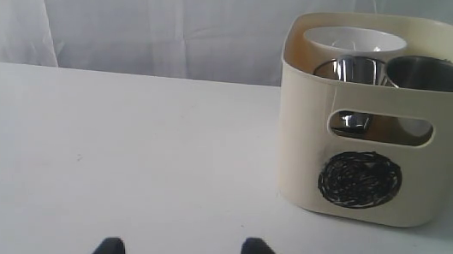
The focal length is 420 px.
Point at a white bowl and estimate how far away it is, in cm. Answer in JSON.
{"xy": [328, 42], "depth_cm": 58.1}
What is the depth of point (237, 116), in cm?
65.9
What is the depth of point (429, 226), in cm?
44.0
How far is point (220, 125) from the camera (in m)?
0.636
